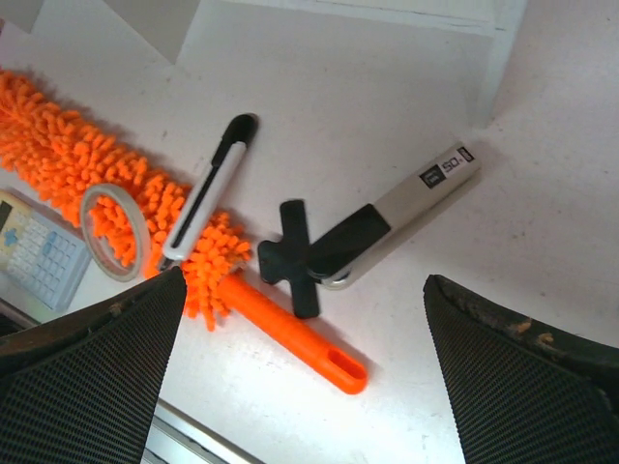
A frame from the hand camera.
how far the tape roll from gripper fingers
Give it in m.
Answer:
0.304 m
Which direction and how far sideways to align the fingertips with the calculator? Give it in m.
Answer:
0.279 m left
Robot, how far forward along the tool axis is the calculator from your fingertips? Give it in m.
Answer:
0.156 m
